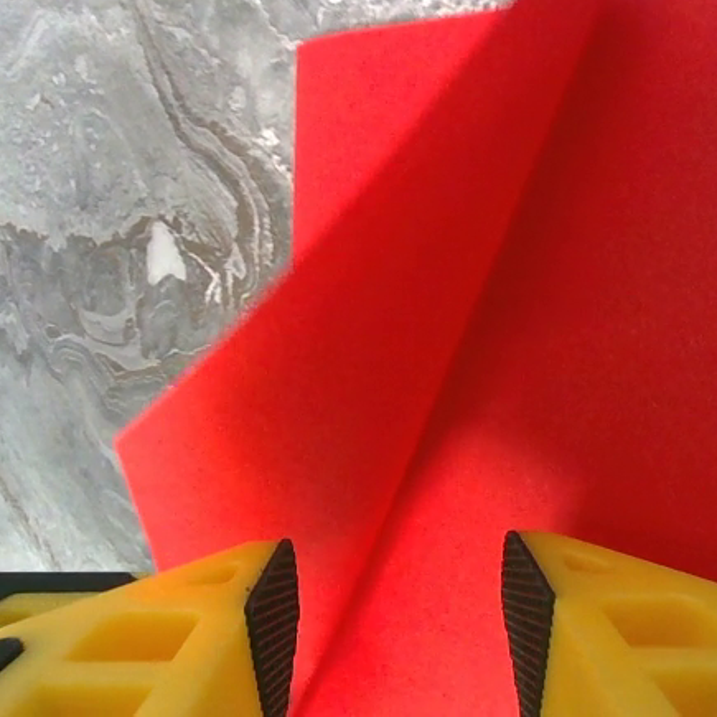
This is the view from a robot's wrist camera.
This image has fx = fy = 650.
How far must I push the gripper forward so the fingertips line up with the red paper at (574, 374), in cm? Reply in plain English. Projected onto the approach axis, the distance from the fingertips to the red paper at (574, 374) comes to 1.3 centimeters.
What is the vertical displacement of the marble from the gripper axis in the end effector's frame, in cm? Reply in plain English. Seen from the wrist camera, the marble sits off the gripper axis vertically, at 5.3 centimeters up.
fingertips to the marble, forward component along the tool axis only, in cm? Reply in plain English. Measured along the approach axis, the fingertips are short of the marble by 15.1 centimeters.
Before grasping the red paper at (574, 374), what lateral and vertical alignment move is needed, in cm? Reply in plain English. The gripper is lined up with the red paper at (574, 374) once it moves 2.6 centimeters to the right and 2.4 centimeters up.
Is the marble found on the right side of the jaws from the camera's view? No.
